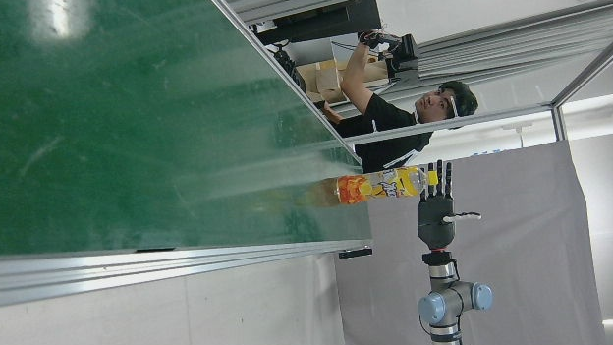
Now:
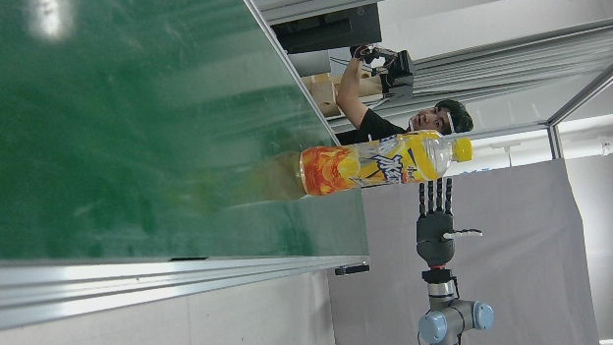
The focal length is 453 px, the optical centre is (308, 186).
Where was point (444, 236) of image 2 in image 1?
[444, 219]
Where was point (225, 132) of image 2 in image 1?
[195, 133]
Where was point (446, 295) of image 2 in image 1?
[447, 277]
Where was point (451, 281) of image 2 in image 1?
[451, 263]
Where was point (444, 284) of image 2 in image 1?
[444, 266]
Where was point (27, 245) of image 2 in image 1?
[0, 241]
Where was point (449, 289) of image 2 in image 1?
[449, 271]
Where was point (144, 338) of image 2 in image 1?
[143, 319]
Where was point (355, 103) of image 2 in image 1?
[360, 89]
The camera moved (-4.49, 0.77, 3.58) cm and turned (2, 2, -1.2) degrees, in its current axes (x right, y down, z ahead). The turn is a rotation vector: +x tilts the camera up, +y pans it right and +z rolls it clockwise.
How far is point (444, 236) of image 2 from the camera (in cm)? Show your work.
In image 1: (444, 219)
Lens distortion: small
With the camera's turn undone = (444, 219) rotated by (-2, -2, 1.2) degrees = (426, 237)
Disparity in x = 426 - 444 = -18 px
Pixels from centre = 426 - 308 = 118 px
Depth = (focal length * move right - pixels from centre * move ahead) / disparity = (453 * (-4.49) - 118 * 3.58) / (-18) = (-2033.97 - 422.44) / (-18) = -2456.41 / (-18) = 136.5 cm
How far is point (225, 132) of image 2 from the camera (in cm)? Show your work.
In image 1: (195, 133)
Lens distortion: small
With the camera's turn undone = (195, 133) rotated by (-2, -2, 1.2) degrees = (179, 146)
Disparity in x = 179 - 225 = -46 px
Pixels from centre = 179 - 308 = -129 px
Depth = (focal length * move right - pixels from centre * move ahead) / disparity = (453 * (-4.49) - (-129) * 3.58) / (-46) = (-2033.97 - (-461.82)) / (-46) = -1572.15 / (-46) = 34.2 cm
